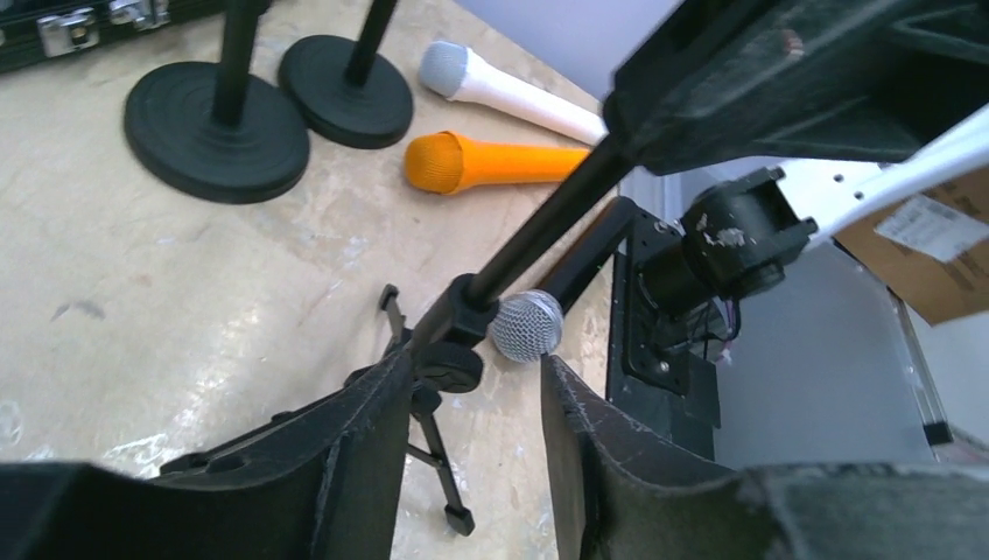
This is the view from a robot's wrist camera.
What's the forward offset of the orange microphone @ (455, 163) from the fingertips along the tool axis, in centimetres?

24.2 cm

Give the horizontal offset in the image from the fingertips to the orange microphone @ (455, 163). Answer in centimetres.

Left by 2.7 cm

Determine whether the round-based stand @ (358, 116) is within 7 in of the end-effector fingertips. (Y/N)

N

